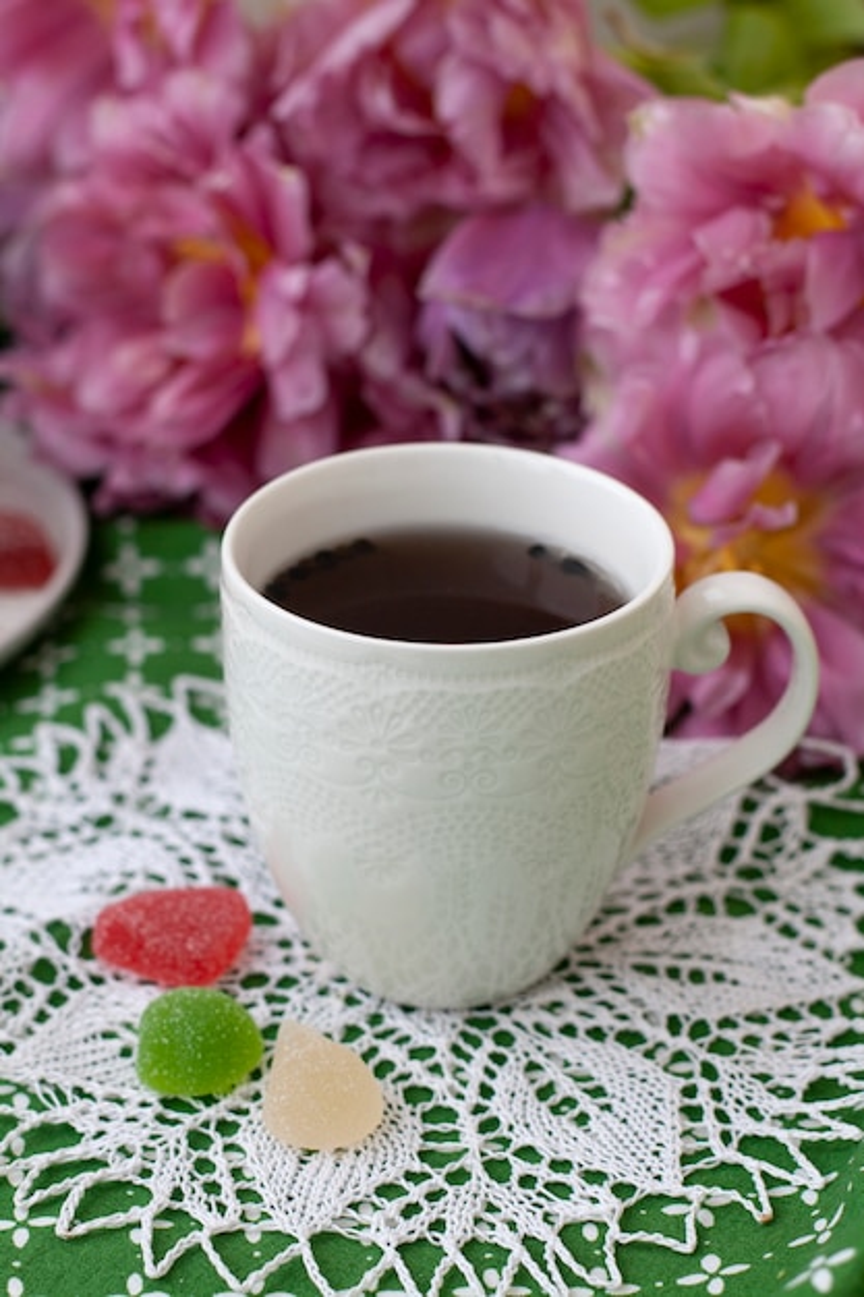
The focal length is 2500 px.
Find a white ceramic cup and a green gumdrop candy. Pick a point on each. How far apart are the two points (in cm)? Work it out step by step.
White ceramic cup: at (471, 734), depth: about 42.0 cm
Green gumdrop candy: at (195, 1043), depth: about 44.2 cm
Offset across the image: about 7.3 cm
Depth offset = 44.2 - 42.0 = 2.2 cm
Distance = sqrt(offset across the image^2 + depth offset^2) = sqrt(7.3^2 + 2.2^2) = 7.6 cm
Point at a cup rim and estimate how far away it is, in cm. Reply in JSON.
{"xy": [432, 645], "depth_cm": 42.0}
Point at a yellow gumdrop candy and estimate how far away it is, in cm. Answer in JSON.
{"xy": [320, 1092], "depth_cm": 43.7}
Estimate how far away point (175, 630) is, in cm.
59.2
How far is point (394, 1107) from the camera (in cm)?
44.2
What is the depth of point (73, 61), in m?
0.621
